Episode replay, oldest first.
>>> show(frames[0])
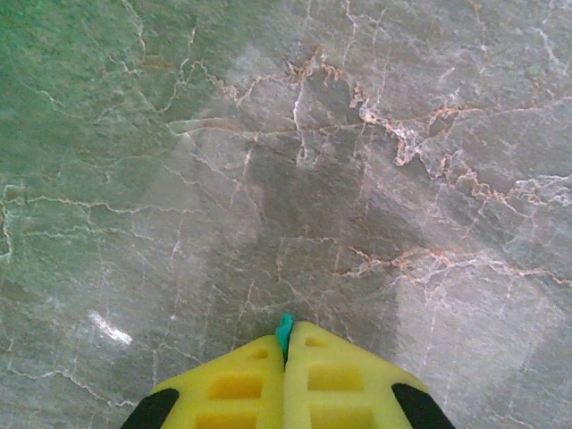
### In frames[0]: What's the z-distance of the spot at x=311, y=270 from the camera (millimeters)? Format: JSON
{"answer_mm": 94}

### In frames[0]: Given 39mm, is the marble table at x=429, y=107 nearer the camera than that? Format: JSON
{"answer": false}

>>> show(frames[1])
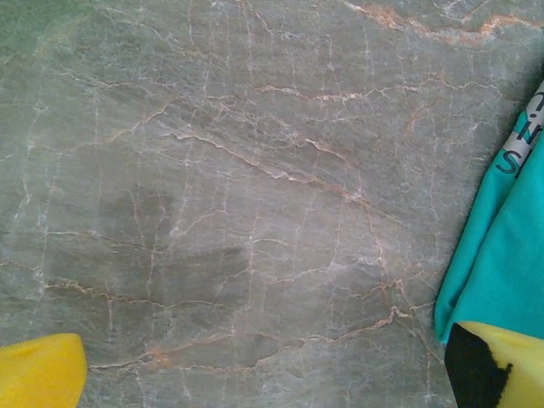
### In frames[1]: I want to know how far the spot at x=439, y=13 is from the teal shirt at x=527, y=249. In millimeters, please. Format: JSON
{"answer_mm": 144}

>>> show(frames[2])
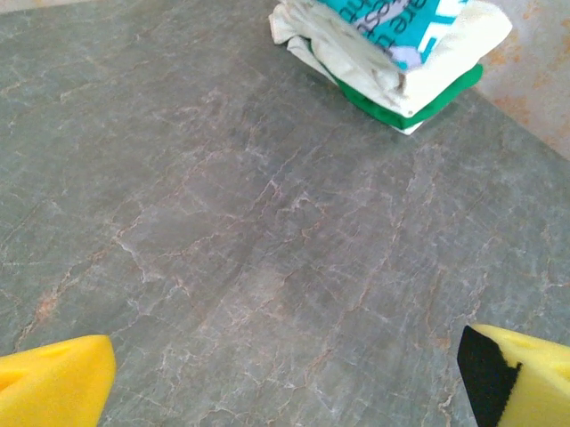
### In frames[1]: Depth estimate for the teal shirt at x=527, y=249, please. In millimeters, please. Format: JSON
{"answer_mm": 215}

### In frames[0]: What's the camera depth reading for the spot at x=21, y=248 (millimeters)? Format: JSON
{"answer_mm": 97}

